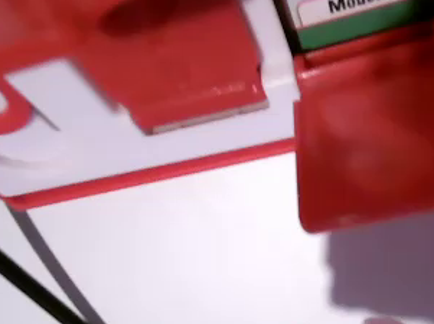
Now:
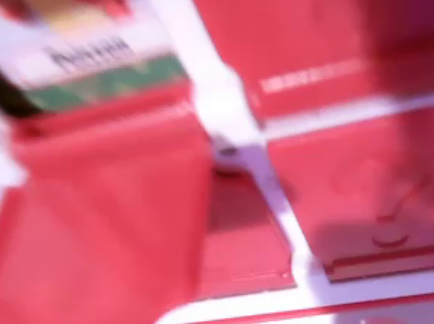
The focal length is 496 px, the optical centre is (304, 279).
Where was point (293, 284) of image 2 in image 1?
[264, 103]
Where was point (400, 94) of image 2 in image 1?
out of view
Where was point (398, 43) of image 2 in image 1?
out of view
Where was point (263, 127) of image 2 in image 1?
out of view
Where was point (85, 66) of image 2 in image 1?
out of view
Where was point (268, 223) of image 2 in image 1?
[230, 7]
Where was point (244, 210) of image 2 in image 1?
out of view
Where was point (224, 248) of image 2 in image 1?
[185, 47]
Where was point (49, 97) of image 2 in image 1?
out of view
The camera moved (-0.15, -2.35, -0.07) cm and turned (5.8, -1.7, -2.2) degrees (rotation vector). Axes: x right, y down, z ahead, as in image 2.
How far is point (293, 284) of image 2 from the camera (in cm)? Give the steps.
In image 1: (264, 103)
Lens distortion: small
Corrected for the turn = (264, 103) rotated by (-5.8, 1.7, 2.2) degrees = (285, 157)
Disparity in y = 157 − 284 = -127 px
Pixels from centre = 157 − 279 = -122 px
Depth = (focal length × move down − pixels from centre × move ahead) / disparity = (496 × (-2.35) − (-122) × (-0.07)) / (-127) = (-1165.6 − 8.54) / (-127) = -1174.14 / (-127) = 9.2 cm
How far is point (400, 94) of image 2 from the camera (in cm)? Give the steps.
In image 1: out of view, so can't triangulate
Depth by eye ≈ 5.4 cm
